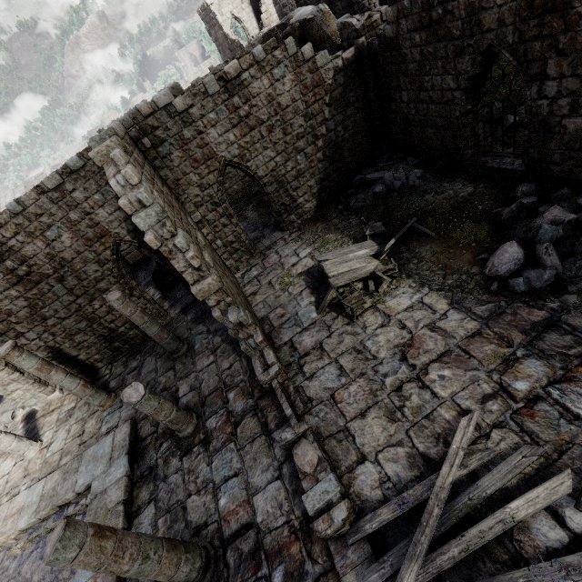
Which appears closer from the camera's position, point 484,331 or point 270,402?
point 484,331

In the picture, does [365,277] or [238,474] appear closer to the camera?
[238,474]

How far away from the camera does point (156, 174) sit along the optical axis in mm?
9828

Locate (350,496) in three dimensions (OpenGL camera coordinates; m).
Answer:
(1.16, -3.99, -5.66)

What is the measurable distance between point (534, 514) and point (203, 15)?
3594 cm

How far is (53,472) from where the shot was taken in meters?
10.0

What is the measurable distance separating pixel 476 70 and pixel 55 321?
16839 millimetres

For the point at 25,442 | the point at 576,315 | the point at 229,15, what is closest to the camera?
the point at 576,315

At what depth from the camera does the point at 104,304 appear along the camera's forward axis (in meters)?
12.3

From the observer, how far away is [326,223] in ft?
42.1

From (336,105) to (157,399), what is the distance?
12.4 metres

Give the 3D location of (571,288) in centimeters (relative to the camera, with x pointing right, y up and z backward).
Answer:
(606, 5, -629)

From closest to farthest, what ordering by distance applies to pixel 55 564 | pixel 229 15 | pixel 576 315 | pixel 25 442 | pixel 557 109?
pixel 55 564, pixel 576 315, pixel 557 109, pixel 25 442, pixel 229 15

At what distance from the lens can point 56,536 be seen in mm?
4004

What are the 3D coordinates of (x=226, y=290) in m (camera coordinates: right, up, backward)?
(-1.85, 0.01, -8.38)

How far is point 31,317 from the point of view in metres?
11.5

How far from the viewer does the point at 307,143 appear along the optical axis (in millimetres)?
12117

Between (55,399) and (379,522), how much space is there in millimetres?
14893

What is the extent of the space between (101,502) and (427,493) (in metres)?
8.32

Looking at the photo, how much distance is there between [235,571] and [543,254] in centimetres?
929

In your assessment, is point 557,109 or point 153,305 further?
point 153,305

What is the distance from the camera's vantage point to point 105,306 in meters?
12.4

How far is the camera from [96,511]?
7.74 meters
